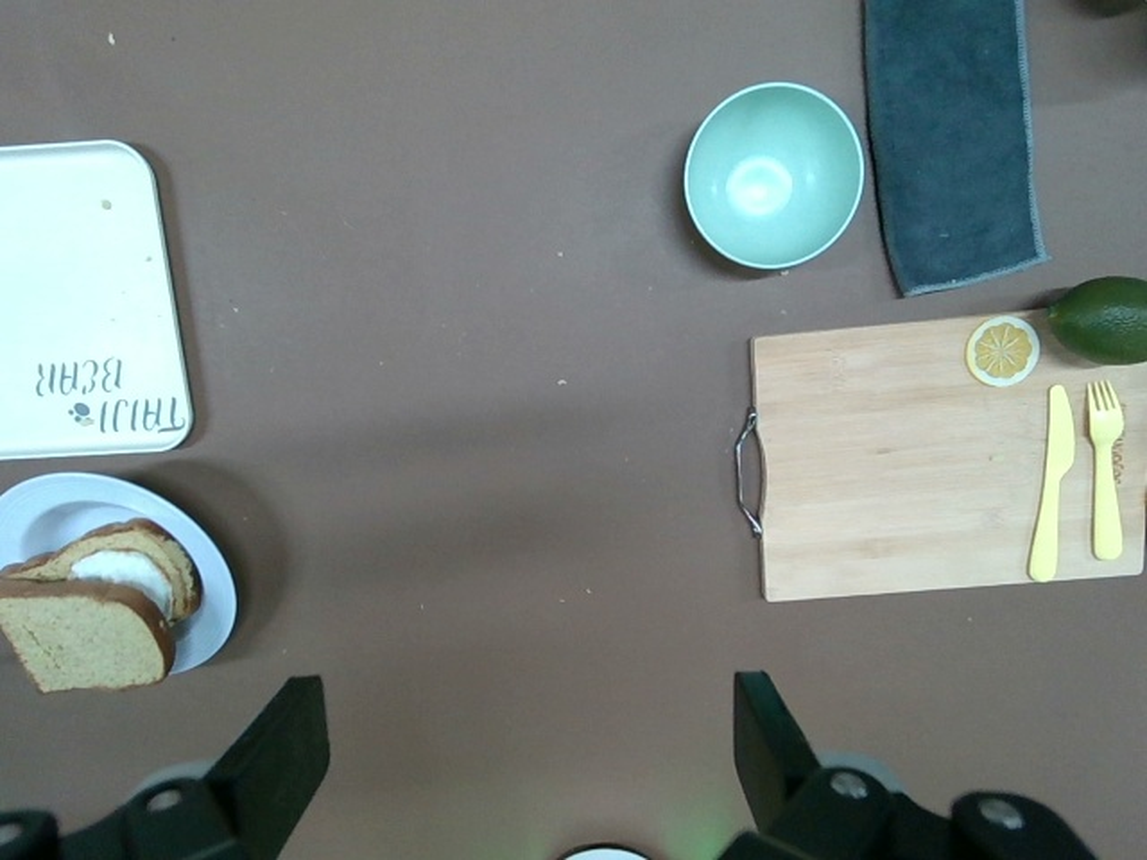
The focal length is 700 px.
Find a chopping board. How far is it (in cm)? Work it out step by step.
Pixel: (902, 466)
Edge pixels: (946, 320), (959, 587)
Size in the image = sqrt((959 - 946)**2 + (587 - 320)**2) = 267 px
Physical size ~ 23.6 cm
Depth = focal length * physical size / size in the image = 700 * 23.6 / 267 = 61.9 cm
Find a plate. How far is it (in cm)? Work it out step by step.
Pixel: (94, 384)
Edge pixels: (82, 141), (96, 454)
Size in the image = sqrt((96 - 82)**2 + (454 - 141)**2) = 313 px
Physical size ~ 27.0 cm
Depth = focal length * physical size / size in the image = 700 * 27.0 / 313 = 60.4 cm
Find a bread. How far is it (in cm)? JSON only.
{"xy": [77, 635], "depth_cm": 57.4}
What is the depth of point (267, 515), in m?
0.635
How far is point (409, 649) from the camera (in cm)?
65.4
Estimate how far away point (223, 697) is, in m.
0.672
